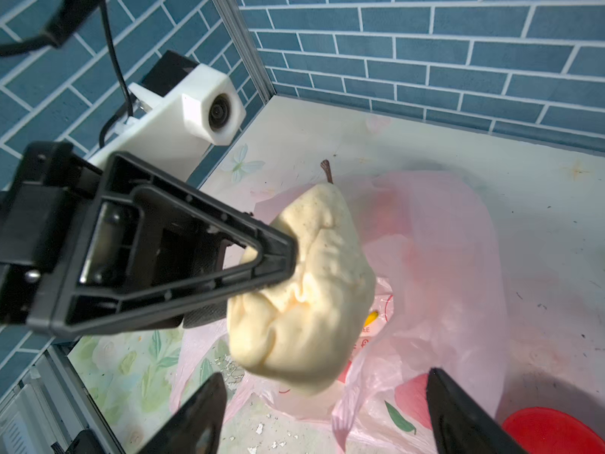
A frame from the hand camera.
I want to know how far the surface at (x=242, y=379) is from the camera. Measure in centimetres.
Roughly 38.4 cm

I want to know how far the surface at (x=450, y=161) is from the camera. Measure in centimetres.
Roughly 43.9 cm

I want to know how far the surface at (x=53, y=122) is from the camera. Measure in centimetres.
Roughly 45.0 cm

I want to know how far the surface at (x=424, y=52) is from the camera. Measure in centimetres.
Roughly 43.2 cm

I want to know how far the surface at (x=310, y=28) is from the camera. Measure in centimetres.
Roughly 53.4 cm

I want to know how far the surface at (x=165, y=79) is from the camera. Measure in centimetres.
Roughly 16.0 cm

